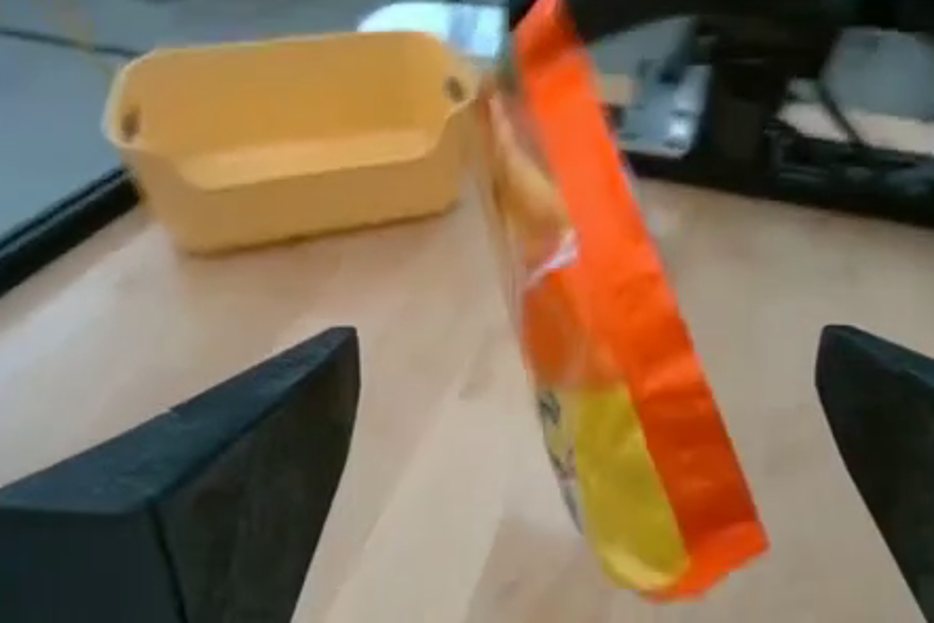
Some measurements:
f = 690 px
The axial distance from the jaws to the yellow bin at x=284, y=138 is 15.0in.
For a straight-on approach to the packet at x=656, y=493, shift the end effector 0.3in to the right and 0.6in down.
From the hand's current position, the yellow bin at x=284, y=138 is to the left.
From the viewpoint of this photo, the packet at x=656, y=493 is 4.0in away.
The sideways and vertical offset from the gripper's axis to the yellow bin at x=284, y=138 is 7.3in to the left and 1.4in down.
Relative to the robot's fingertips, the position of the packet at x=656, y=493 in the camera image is lower.
